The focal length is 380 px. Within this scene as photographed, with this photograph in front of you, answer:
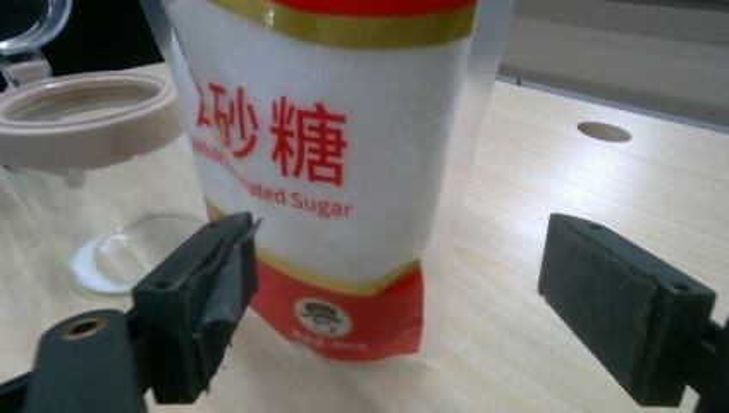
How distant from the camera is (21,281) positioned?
20.2cm

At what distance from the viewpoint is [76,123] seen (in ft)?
0.470

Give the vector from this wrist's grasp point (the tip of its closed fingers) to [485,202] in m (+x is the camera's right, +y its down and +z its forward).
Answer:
(0.077, -0.009, 0.149)

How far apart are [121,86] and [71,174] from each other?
0.225ft

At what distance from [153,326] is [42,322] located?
172 mm

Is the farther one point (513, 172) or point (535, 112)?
point (535, 112)

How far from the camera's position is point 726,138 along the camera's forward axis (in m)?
0.343

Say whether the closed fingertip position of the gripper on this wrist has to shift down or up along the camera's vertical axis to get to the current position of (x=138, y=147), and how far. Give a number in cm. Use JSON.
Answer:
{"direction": "up", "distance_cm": 3.1}

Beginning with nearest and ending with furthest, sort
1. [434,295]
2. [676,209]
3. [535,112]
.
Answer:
[434,295]
[676,209]
[535,112]

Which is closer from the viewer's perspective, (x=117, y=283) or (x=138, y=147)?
(x=138, y=147)

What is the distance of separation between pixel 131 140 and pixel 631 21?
45.04 inches

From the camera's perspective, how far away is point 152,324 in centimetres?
6.3

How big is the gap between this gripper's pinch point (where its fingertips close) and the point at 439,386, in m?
0.085

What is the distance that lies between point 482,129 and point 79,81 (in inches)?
12.01

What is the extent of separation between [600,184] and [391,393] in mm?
229

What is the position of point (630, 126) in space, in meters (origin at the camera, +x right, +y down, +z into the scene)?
(0.260, -0.078, 0.362)

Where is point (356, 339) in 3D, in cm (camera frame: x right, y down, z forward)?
(-0.3, 5.0, 14.0)

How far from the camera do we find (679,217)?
0.815 ft

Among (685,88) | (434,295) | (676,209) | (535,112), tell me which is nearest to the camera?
(434,295)

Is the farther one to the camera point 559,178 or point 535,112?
point 535,112

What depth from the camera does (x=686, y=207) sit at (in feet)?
0.846

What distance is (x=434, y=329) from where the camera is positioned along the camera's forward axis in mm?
179

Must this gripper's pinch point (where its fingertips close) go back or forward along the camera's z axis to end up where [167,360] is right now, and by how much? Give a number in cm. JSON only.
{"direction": "back", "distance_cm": 4.9}

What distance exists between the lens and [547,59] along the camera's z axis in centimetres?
107.3

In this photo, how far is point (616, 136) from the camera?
344mm

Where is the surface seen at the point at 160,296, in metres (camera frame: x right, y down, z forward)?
(-0.034, 0.015, 0.062)

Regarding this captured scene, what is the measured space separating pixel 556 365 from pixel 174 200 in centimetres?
24.7
